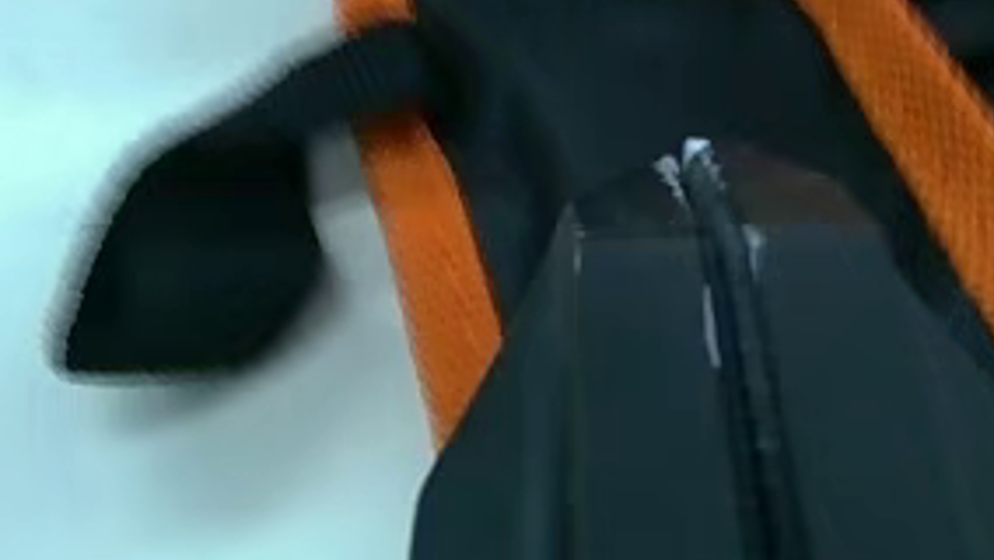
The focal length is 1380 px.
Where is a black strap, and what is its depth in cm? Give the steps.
Pixel: (201, 267)
Edge pixels: (134, 373), (331, 46)
Size in the image = √((331 - 134)² + (373 - 46)²) = 382 px
Real size ≈ 4.0 cm
Depth = focal length × real size / size in the image = 1380 × 4.0 / 382 = 14.5 cm
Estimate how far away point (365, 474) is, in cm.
12.8
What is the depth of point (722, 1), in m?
0.161
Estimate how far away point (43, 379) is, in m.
0.138
